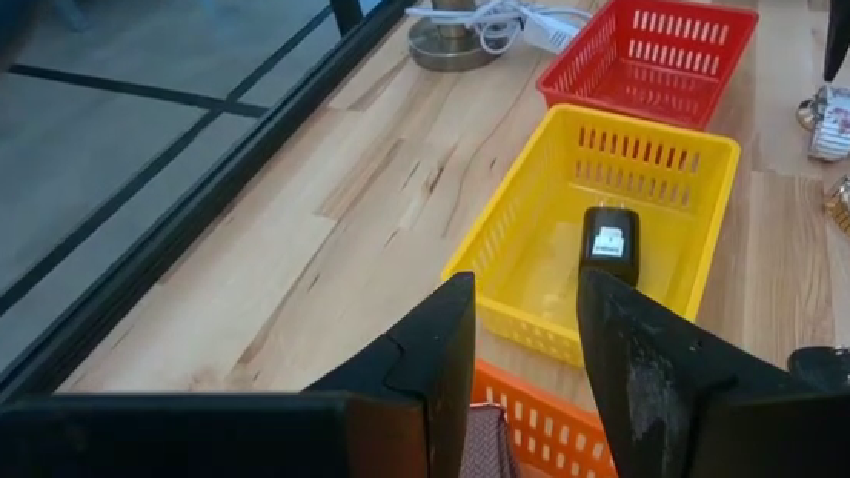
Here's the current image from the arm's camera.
Input: Along the gripper's forward direction, how far do the fingertips have left to the red basket at (644,68) (millimetres)? Use a full sentence.
Output: The red basket at (644,68) lies ahead of the gripper tips, along the gripper axis, by 347 millimeters.
Input: Should the end effector go left or right so it's aligned with the orange basket at (555,432)? Use a full sentence.
Output: In this image, the orange basket at (555,432) sits on the gripper's right.
Input: Are the gripper fingertips closer than 400 millimeters to the yellow basket at (600,157)? Reply YES or NO.
Output: YES
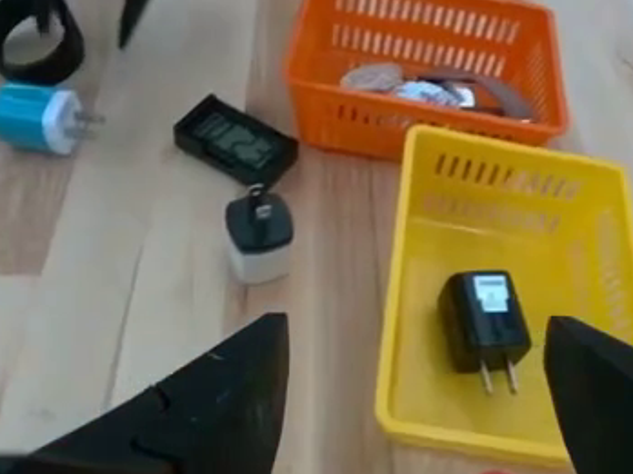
Input: Along the gripper's forward direction, how far do the fingertips have left to the black plug at (484,327) (millimetres)? Use a full sentence.
Output: The black plug at (484,327) lies ahead of the gripper tips, along the gripper axis, by 134 millimeters.
Input: Should the end effector go left or right so it's aligned with the yellow basket at (513,207)? Use a full sentence.
Output: In this image, the yellow basket at (513,207) sits on the gripper's right.
Input: Are the gripper fingertips closer than 100 millimeters to the orange basket at (375,19)? Reply YES or NO.
Output: NO
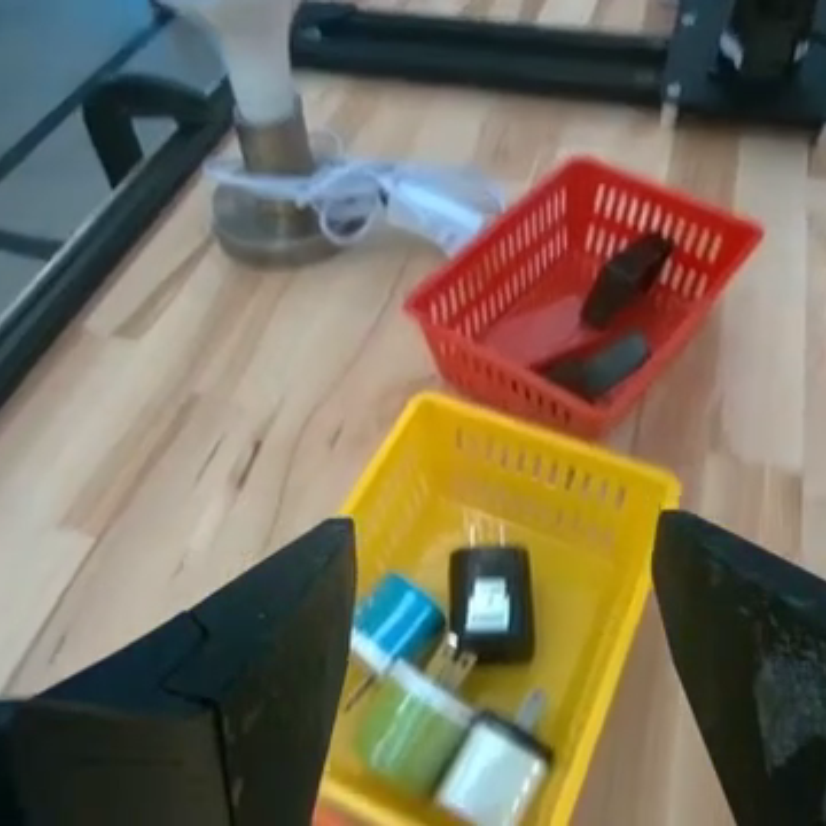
Input: Along the gripper's forward direction, how far do the fingertips have left to the yellow basket at (478,478) (millimetres)? Use a full sentence.
Output: The yellow basket at (478,478) lies ahead of the gripper tips, along the gripper axis, by 199 millimeters.
Input: Are the gripper fingertips closer than 630 millimeters to the red basket at (494,308)? Reply YES or NO.
Output: YES
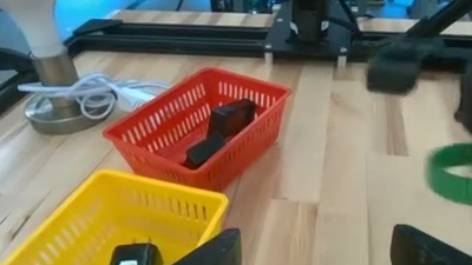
Input: Along the gripper's forward direction, how far do the fingertips have left to the yellow basket at (126,209) (millimetres)? Use a full sentence.
Output: The yellow basket at (126,209) lies ahead of the gripper tips, along the gripper axis, by 184 millimeters.
Input: Are the gripper fingertips closer than 400 millimeters to the red basket at (153,134)? Reply YES or NO.
Output: YES
